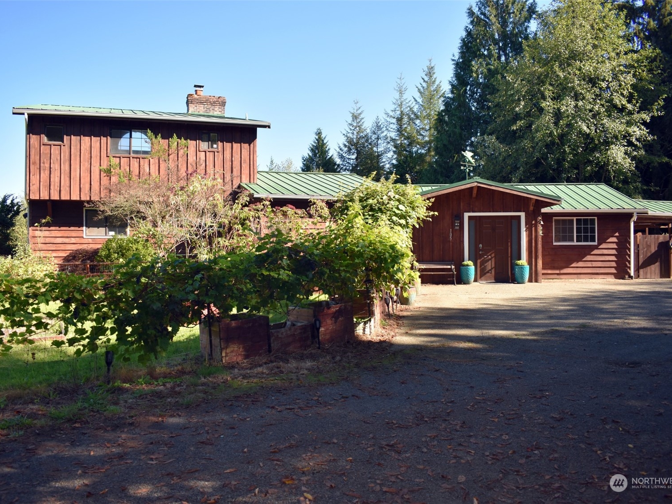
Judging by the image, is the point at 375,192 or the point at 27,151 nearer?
the point at 375,192

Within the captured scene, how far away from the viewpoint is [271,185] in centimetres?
1896

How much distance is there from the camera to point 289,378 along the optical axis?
19.0 feet

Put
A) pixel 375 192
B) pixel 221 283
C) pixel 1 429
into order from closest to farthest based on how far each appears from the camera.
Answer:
pixel 1 429
pixel 221 283
pixel 375 192

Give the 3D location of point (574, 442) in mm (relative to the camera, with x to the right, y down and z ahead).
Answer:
(1789, 1428, 4170)

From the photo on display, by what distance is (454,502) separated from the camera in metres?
3.33

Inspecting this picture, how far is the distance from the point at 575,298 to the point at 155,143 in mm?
14363

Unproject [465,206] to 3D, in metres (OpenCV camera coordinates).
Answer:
(4.11, -1.45, 17.59)

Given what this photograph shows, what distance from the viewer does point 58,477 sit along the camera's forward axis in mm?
3445

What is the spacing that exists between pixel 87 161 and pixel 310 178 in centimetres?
787

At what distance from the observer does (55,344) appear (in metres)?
4.93

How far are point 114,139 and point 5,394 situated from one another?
16.1 m

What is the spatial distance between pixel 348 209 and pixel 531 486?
23.1 ft

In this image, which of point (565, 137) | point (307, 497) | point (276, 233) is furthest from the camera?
point (565, 137)

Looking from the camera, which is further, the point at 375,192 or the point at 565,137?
the point at 565,137

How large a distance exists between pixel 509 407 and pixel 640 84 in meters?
32.3

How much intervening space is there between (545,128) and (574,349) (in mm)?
24028

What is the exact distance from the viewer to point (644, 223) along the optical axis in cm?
2260

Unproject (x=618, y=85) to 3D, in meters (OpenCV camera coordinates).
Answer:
(15.34, -9.02, 30.25)

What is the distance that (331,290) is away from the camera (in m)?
7.42

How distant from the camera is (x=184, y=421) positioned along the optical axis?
451 cm

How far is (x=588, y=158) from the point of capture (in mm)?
29615

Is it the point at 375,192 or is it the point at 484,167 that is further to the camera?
the point at 484,167
